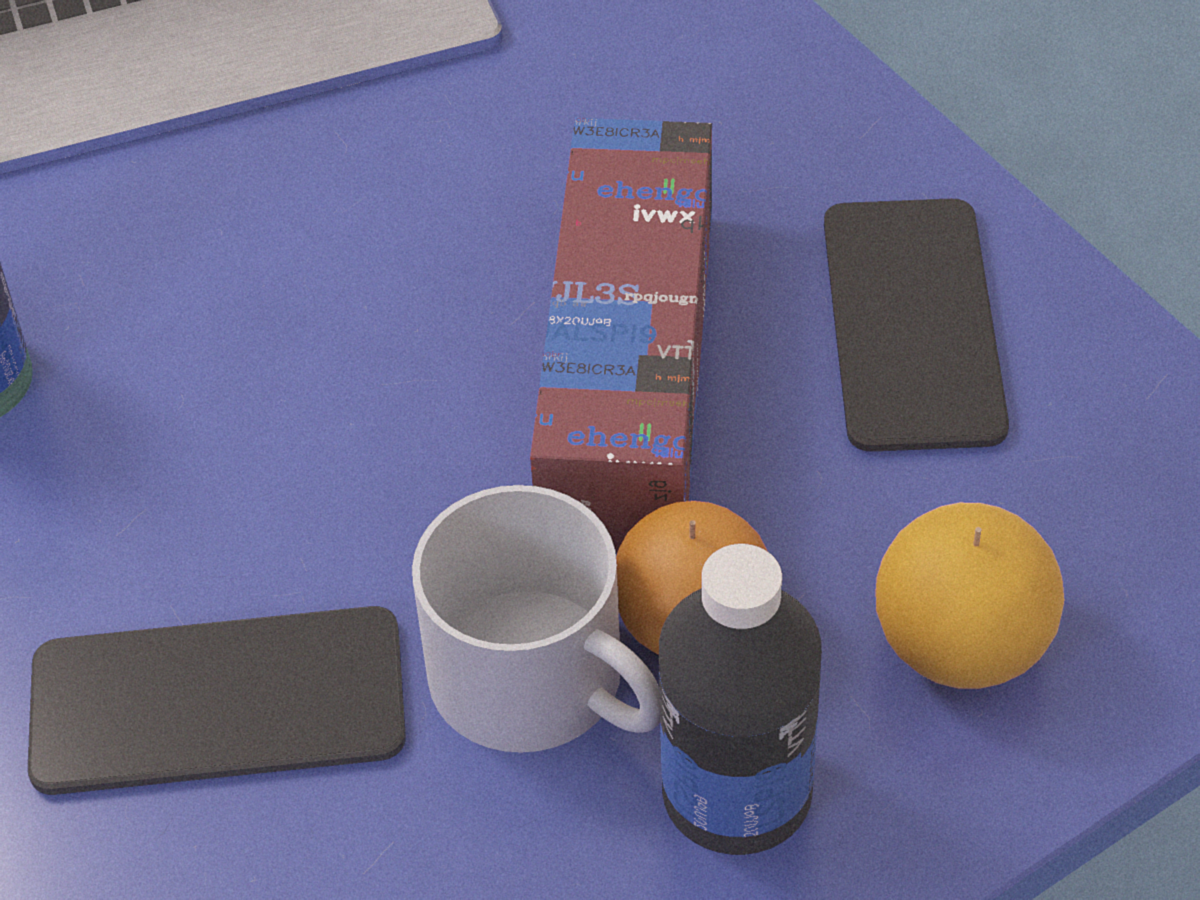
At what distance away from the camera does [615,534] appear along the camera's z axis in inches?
45.63

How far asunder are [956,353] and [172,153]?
421mm

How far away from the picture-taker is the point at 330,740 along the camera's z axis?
1.10m

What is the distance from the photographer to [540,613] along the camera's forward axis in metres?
1.15

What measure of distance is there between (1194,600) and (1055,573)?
93mm

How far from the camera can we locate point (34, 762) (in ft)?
3.61

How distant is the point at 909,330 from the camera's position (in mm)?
1238

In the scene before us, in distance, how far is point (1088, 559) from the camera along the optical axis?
1.16 meters

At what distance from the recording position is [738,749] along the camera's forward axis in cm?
100.7

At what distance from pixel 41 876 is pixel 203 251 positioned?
0.36 meters

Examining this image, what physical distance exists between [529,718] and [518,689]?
2.3 cm

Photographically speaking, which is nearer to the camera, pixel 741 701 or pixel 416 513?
pixel 741 701

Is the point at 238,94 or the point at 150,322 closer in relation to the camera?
the point at 150,322

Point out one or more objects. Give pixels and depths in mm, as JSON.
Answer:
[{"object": "bottle", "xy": [739, 706], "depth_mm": 987}, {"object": "mug", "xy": [522, 595], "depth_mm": 1152}]

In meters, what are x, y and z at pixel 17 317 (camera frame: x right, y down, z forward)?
(-0.276, -0.063, 1.225)

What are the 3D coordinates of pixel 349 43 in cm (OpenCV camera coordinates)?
(-13.3, -21.6, 137.1)

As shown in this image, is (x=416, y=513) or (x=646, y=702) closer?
(x=646, y=702)

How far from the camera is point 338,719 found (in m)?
1.11
